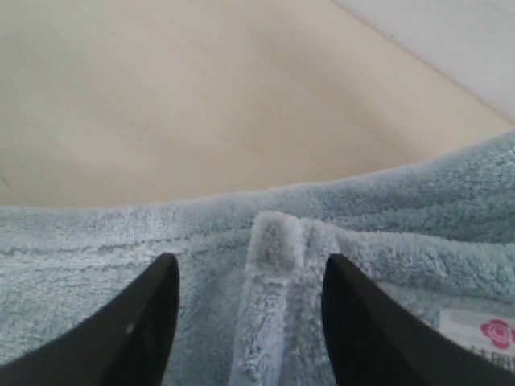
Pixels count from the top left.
(1) By how much should the gripper move forward to bring its tips level with the towel at (426, 227) in meters? Leave out the unit.
Solution: 0.023
(2) Sideways adjustment for the towel at (426, 227) in meters? Leave out the unit. Positive means right.
Solution: 0.061
(3) Looking at the wrist camera feed, what's the up/down separation between the towel at (426, 227) and the gripper's pointing line in meters? Leave out the unit. Use signs: + is down.
Solution: -0.006
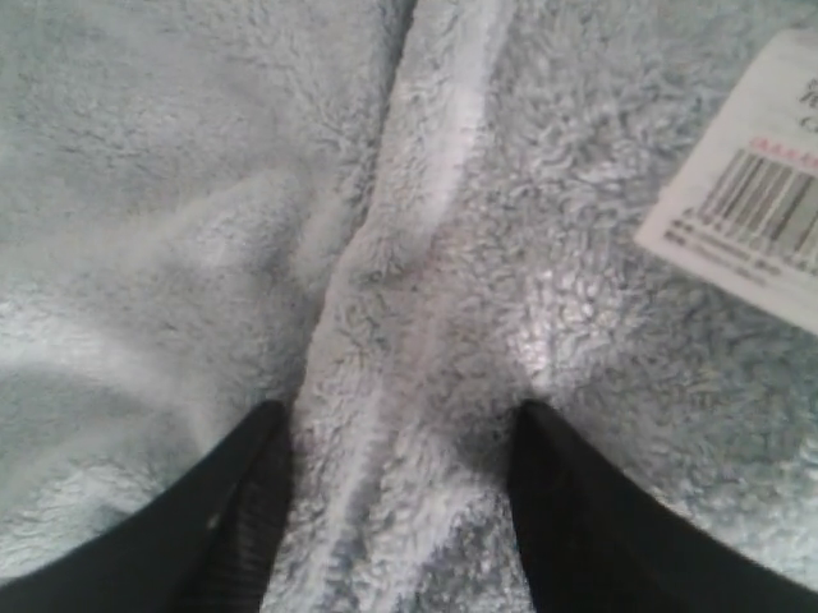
(4) By how much should the gripper move forward to bring its tips level with the towel at (362, 210) in meters? Leave out the unit.
Solution: 0.028
(5) Sideways adjustment for the towel at (362, 210) in meters? Leave out the unit. Positive means right.
Solution: -0.009
(6) Looking at the wrist camera feed, what's the up/down separation between the towel at (362, 210) and the gripper's pointing line in meters? Leave out the unit. Count down as positive.
Solution: -0.040
